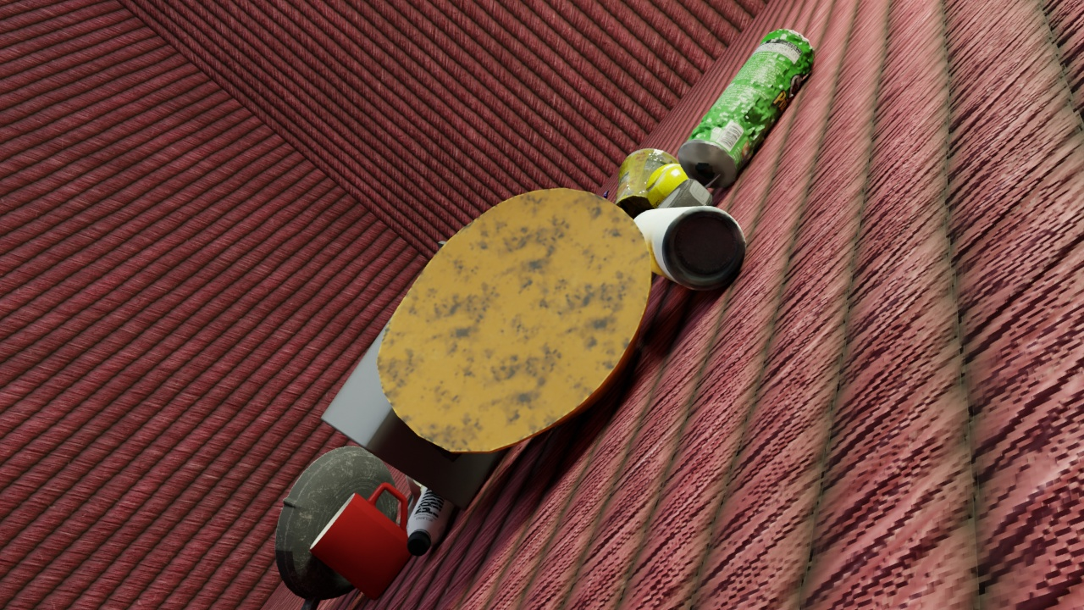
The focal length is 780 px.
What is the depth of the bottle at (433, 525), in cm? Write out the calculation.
Opposite edges: (434, 493), (413, 555)
True span across the line of sight ≈ 7.3 cm
Apparent span = √((434 − 413)² + (555 − 493)²) = 65 px
Distance from the camera = focal length × true span / apparent span = 780 × 7.3 / 65 = 87.6 cm
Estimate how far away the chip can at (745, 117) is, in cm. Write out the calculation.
Opposite edges: (803, 35), (695, 179)
True span across the line of sight ≈ 21.1 cm
Apparent span = √((803 − 695)² + (179 − 35)²) = 180 px
Distance from the camera = focal length × true span / apparent span = 780 × 21.1 / 180 = 91.4 cm
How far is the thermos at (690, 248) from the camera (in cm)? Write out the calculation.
Opposite edges: (648, 247), (746, 247)
True span across the line of sight ≈ 8.9 cm
Apparent span = 746 − 648 = 98 px
Distance from the camera = focal length × true span / apparent span = 780 × 8.9 / 98 = 70.8 cm
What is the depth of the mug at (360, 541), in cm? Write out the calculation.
Opposite edges: (403, 494), (340, 576)
True span across the line of sight ≈ 12.5 cm
Apparent span = √((403 − 340)² + (576 − 494)²) = 103 px
Distance from the camera = focal length × true span / apparent span = 780 × 12.5 / 103 = 94.7 cm
